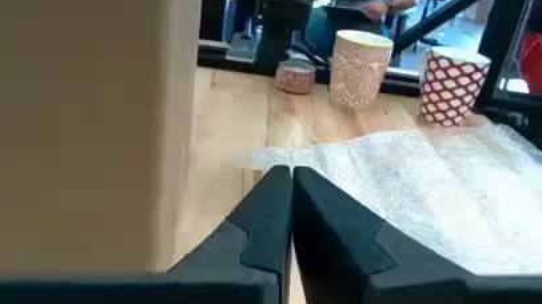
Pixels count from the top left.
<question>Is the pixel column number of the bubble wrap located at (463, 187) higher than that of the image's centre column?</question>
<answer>Yes.</answer>
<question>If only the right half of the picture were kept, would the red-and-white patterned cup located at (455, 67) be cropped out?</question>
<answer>No.</answer>
